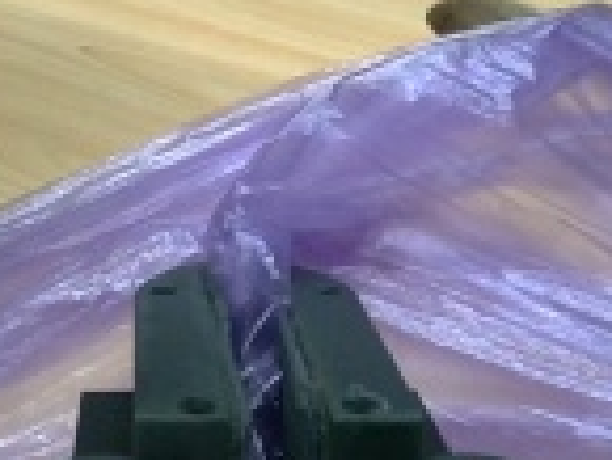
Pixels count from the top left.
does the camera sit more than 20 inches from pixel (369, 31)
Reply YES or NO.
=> NO.
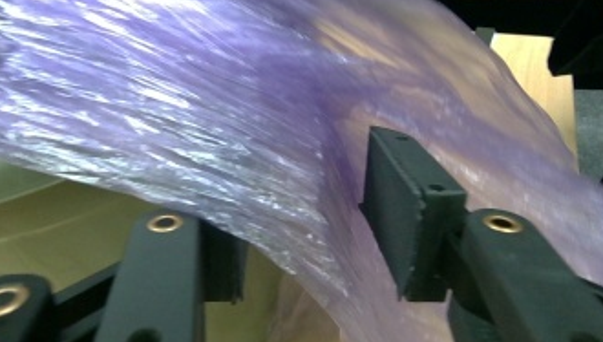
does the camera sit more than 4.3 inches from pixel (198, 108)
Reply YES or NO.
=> NO.
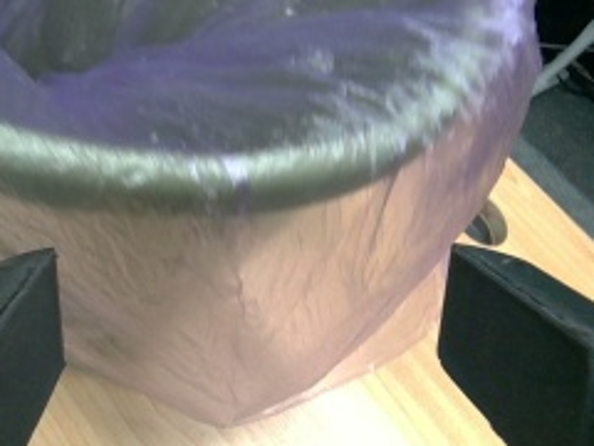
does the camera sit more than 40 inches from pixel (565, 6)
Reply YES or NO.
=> YES.
